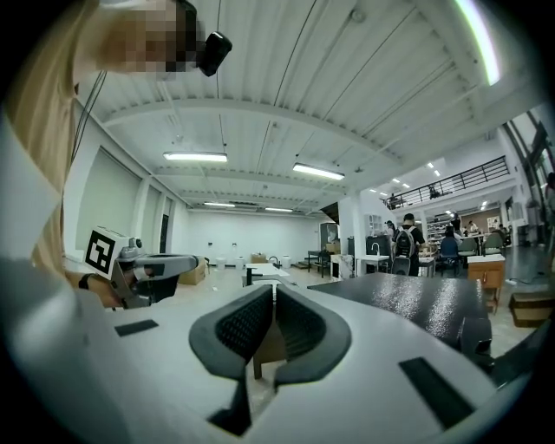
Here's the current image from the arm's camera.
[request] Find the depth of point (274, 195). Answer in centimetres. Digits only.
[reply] 512.1
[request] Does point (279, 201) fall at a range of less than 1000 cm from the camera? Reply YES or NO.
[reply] YES.
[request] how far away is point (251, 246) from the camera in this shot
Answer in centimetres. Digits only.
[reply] 561.7
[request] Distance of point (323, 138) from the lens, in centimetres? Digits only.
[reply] 213.8
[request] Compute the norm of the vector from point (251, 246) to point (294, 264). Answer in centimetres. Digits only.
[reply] 212.2
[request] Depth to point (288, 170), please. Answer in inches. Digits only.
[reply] 133.1
